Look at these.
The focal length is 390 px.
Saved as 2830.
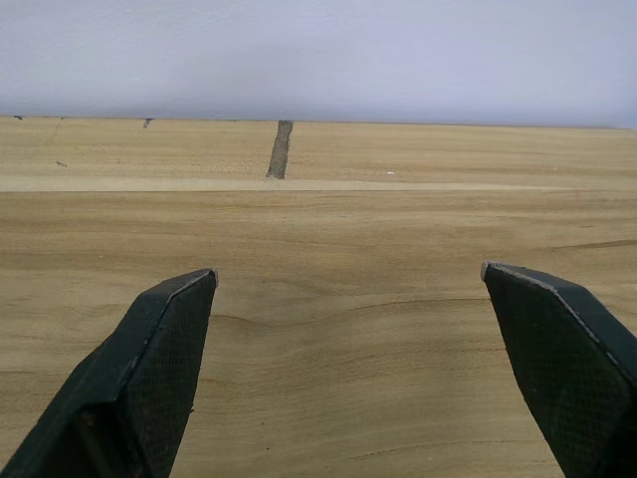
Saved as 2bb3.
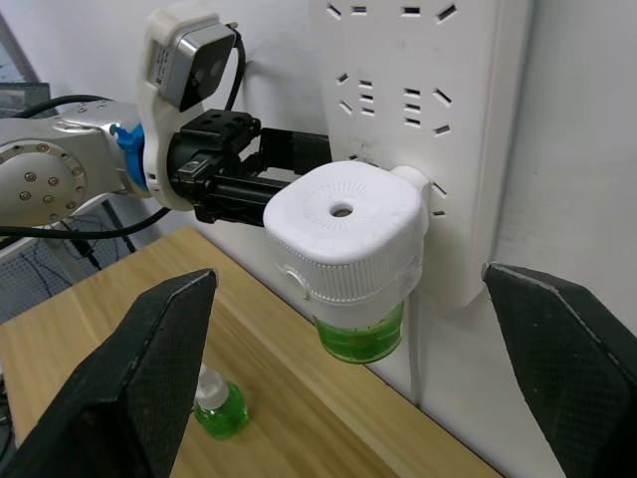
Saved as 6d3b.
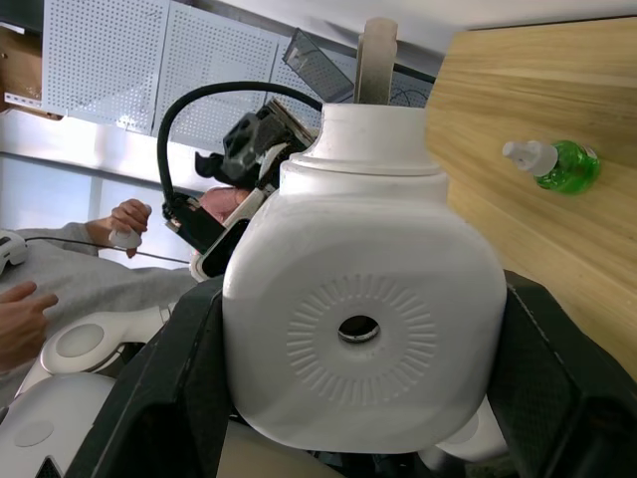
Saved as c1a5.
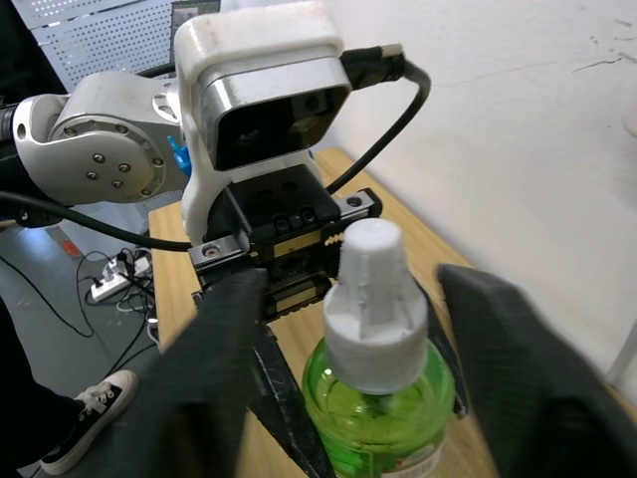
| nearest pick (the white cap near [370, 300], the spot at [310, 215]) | The white cap near [370, 300] |
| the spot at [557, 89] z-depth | 24 centimetres |
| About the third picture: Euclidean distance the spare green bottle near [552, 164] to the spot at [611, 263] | 9 centimetres |
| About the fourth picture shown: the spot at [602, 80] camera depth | 22 centimetres |
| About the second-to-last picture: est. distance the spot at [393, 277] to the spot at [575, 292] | 35 centimetres |
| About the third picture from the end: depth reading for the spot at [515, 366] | 9 centimetres |
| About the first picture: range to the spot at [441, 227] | 17 centimetres |
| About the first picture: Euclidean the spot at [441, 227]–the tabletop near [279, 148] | 9 centimetres |
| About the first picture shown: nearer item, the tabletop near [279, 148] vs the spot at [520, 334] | The spot at [520, 334] |
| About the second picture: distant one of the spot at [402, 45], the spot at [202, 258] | The spot at [202, 258] |
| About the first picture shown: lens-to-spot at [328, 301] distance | 14 centimetres |
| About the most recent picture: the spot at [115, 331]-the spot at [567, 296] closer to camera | The spot at [567, 296] |
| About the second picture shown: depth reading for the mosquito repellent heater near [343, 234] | 13 centimetres |
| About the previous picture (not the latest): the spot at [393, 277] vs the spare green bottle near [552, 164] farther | The spare green bottle near [552, 164] |
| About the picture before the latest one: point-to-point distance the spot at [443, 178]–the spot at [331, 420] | 5 centimetres |
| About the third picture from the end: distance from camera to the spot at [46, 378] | 44 centimetres |
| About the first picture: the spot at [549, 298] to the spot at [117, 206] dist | 16 centimetres |
